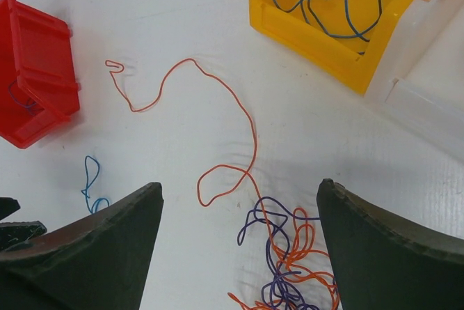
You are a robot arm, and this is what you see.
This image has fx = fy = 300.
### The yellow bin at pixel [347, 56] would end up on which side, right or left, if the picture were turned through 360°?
right

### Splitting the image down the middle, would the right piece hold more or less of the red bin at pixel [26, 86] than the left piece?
less

